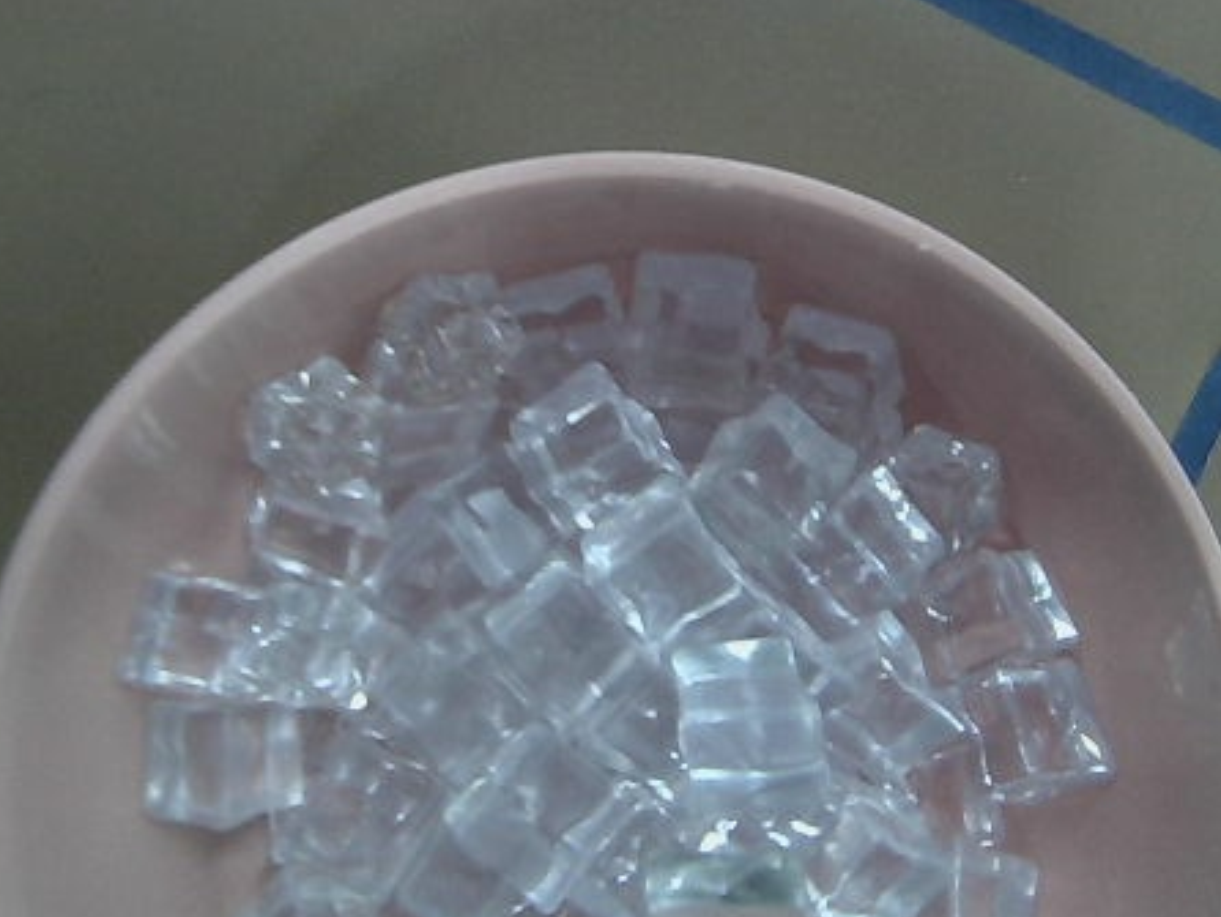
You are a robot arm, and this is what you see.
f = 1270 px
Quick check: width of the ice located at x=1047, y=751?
2.2 cm
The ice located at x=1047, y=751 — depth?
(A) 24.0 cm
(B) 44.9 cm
A
